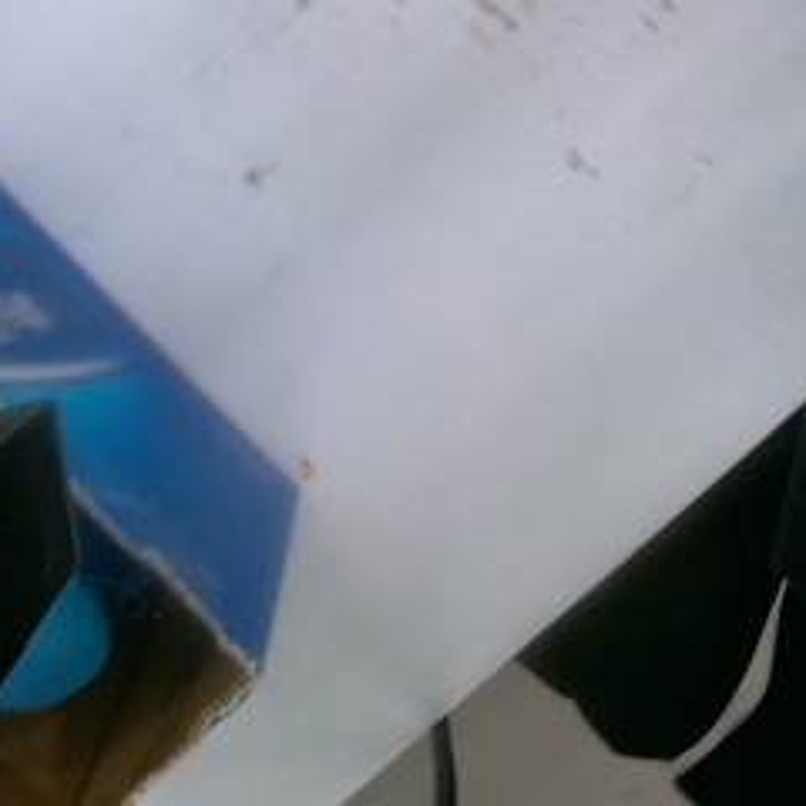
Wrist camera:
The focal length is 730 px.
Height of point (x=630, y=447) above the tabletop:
0 centimeters
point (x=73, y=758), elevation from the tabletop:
12 centimeters
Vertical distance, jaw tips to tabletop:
23 centimeters
